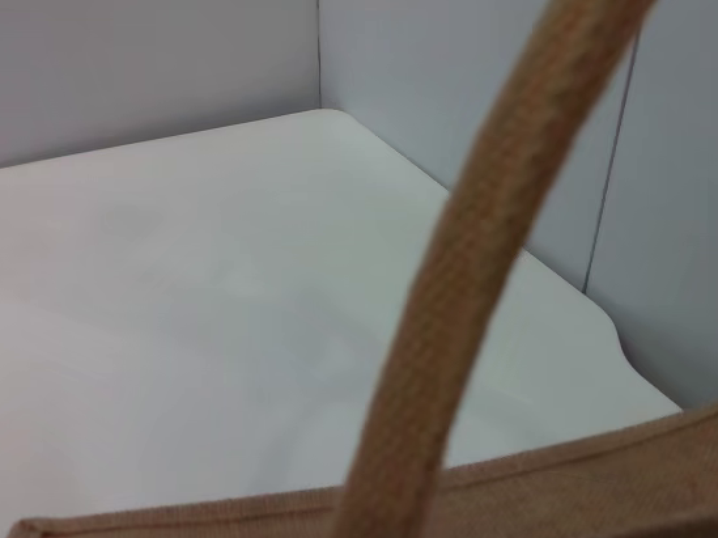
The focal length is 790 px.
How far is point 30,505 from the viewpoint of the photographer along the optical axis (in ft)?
1.226

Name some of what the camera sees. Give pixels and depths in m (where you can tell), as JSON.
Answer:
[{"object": "bag handle", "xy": [470, 309]}, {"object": "table", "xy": [183, 297], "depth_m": 0.520}]

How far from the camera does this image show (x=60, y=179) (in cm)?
66.6

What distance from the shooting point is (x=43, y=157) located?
70.7 centimetres

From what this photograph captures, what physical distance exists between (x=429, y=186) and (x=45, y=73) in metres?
0.334

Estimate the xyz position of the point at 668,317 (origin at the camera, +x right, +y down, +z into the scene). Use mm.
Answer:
(181, 28, 461)

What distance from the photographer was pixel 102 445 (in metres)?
0.406

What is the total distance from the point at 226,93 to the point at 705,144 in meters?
0.484

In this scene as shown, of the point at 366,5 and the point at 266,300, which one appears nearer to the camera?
the point at 266,300

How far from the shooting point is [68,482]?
38.7 cm

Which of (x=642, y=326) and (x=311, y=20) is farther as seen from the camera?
(x=311, y=20)

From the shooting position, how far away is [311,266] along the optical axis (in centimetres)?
55.4

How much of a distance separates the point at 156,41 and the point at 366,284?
331 mm

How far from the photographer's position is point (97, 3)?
2.194 feet

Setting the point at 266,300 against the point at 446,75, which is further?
the point at 446,75

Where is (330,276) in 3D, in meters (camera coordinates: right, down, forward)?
(-0.020, 0.005, 0.542)

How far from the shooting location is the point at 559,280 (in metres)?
0.538

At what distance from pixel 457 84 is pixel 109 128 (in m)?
0.323
